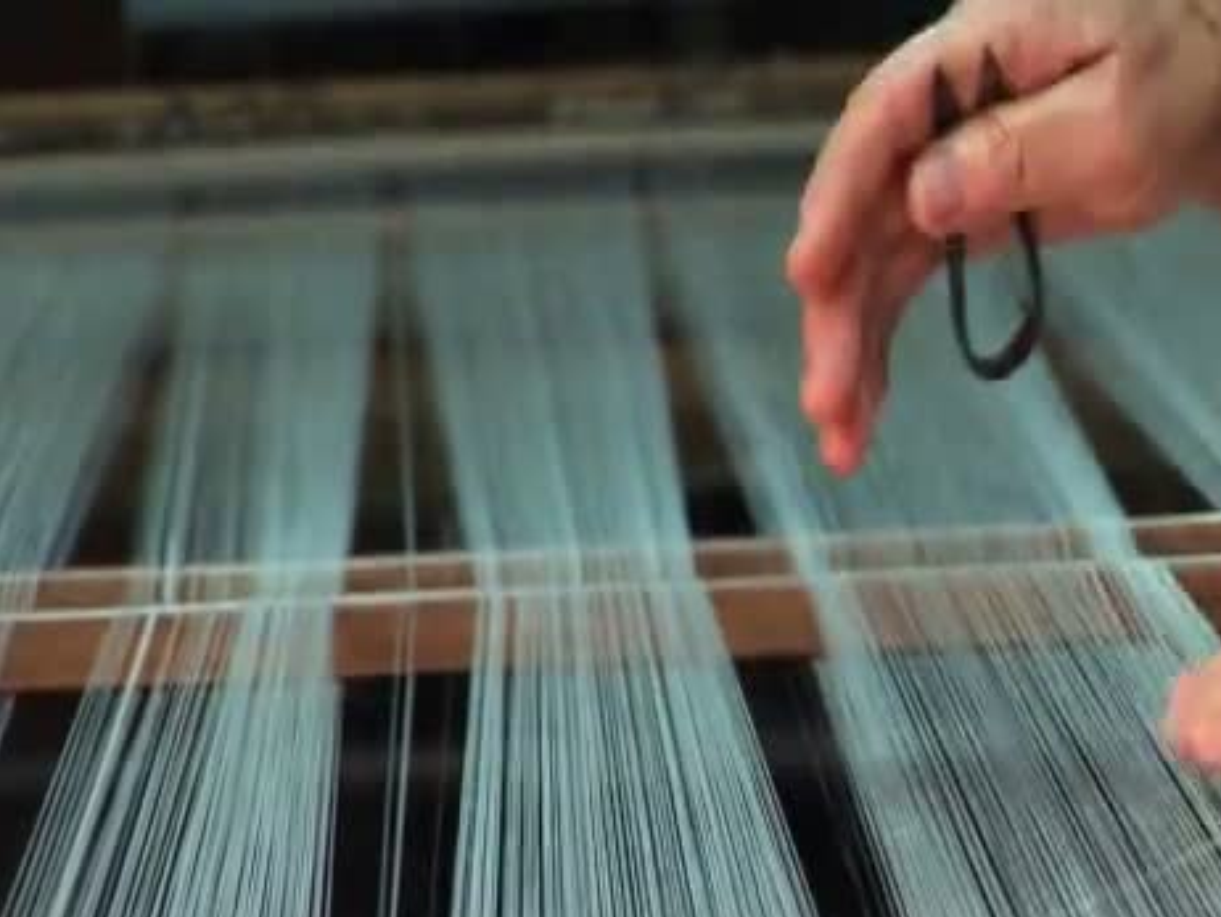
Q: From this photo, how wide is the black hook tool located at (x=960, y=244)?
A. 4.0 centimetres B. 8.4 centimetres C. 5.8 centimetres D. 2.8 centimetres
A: D. 2.8 centimetres
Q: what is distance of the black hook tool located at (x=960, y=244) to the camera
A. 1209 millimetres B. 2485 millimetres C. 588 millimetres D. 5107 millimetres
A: A. 1209 millimetres
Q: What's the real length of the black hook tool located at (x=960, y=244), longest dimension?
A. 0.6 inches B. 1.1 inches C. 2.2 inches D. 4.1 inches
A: D. 4.1 inches
